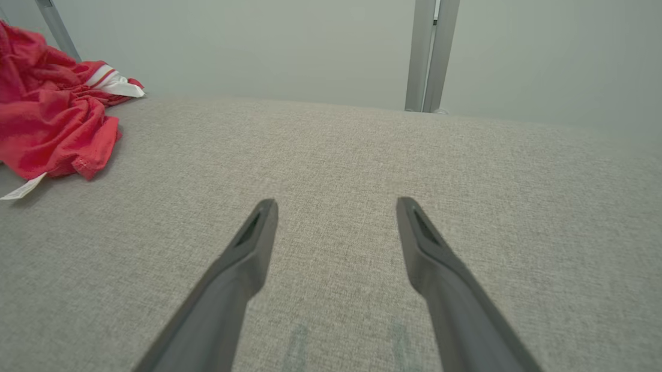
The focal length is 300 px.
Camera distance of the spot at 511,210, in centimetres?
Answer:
20.5 cm
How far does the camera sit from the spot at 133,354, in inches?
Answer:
5.6 in
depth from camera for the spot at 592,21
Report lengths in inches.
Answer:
18.3 in
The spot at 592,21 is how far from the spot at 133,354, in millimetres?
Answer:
708 mm
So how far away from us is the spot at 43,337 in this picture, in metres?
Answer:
0.152 m
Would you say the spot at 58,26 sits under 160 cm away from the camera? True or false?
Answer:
true
